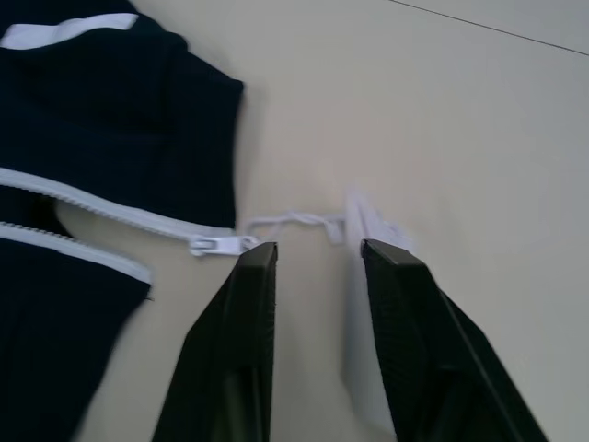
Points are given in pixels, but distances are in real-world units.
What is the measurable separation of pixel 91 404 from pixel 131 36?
0.191m

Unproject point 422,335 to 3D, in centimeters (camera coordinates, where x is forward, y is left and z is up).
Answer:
(6.2, -2.3, -2.0)

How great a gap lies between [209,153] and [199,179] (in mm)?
16

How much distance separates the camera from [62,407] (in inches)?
5.79

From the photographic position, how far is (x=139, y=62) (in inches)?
7.81

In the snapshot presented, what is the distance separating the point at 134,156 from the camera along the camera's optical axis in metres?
0.181

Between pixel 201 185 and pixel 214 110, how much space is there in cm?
4.5

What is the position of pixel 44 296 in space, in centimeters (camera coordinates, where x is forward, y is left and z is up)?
(16.3, 11.1, -3.5)

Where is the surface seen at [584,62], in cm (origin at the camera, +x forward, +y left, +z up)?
(17.9, -14.8, 7.9)

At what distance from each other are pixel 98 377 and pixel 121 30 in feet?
0.601

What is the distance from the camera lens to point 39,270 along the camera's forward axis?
166 mm

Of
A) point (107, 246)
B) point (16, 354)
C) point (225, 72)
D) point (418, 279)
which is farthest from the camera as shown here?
point (225, 72)

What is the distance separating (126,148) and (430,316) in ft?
0.552

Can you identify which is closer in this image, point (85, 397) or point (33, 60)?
point (85, 397)

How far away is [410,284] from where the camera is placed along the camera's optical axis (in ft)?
0.230

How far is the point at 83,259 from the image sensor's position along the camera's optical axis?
0.553ft

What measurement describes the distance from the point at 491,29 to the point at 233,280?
0.699ft

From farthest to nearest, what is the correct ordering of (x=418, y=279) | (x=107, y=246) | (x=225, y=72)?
1. (x=225, y=72)
2. (x=107, y=246)
3. (x=418, y=279)

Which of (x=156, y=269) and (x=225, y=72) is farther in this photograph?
(x=225, y=72)

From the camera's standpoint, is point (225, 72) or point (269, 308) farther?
point (225, 72)

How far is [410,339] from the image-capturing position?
64 millimetres

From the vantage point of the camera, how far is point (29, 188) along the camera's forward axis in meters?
0.162

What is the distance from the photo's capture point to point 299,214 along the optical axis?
0.167m
